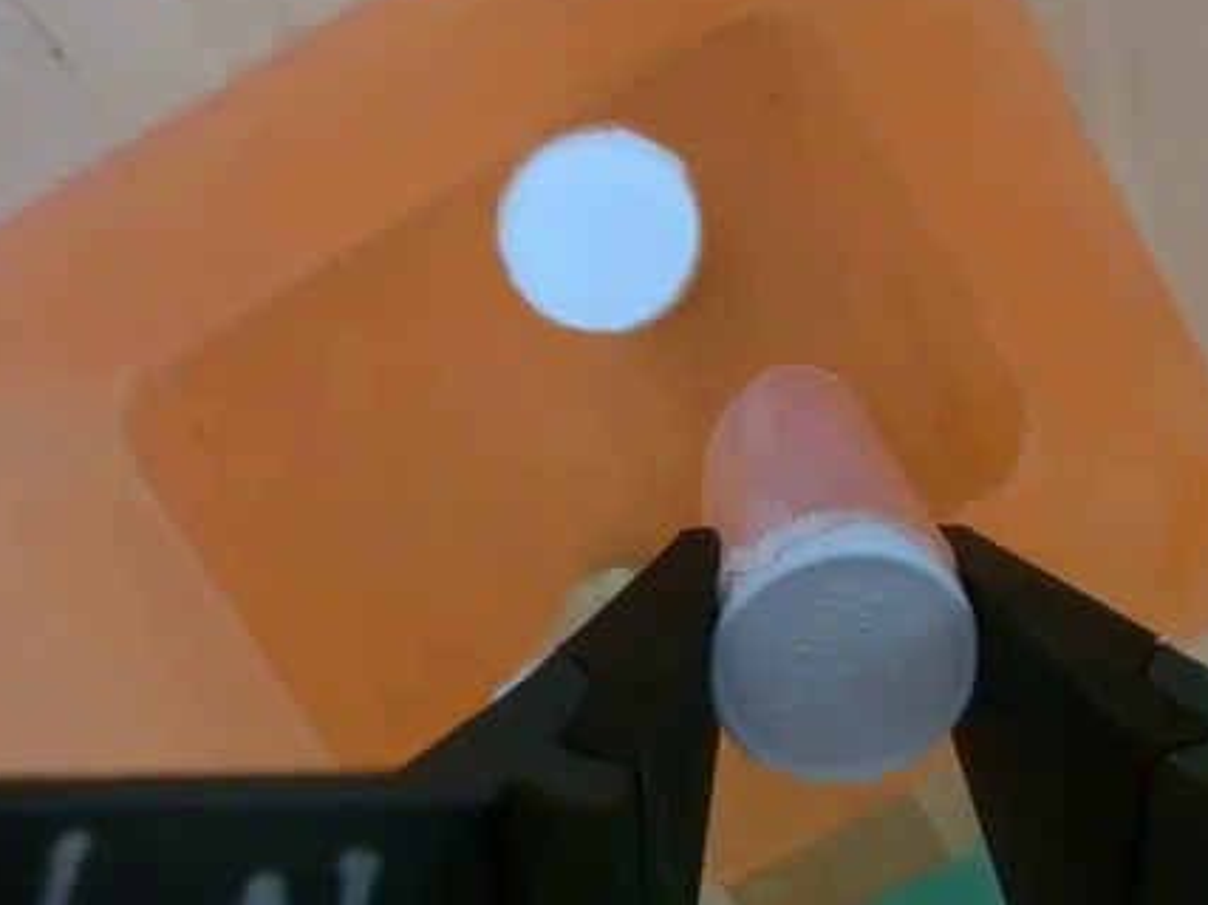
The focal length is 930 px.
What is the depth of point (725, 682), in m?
0.086
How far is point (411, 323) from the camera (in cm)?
18.8
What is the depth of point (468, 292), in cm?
18.7
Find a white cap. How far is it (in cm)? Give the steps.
Pixel: (598, 222)
Opposite edges: (499, 230), (700, 230)
Size in pixels = 700 − 499 = 201 px
Physical size ≈ 2.7 cm
Depth = focal length × physical size / size in pixels = 930 × 2.7 / 201 = 12.5 cm
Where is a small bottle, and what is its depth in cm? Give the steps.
Pixel: (844, 660)
Opposite edges: (723, 578), (952, 568)
Size in pixels = √((952 − 723)² + (578 − 568)²) = 229 px
Physical size ≈ 2.2 cm
Depth = focal length × physical size / size in pixels = 930 × 2.2 / 229 = 8.9 cm
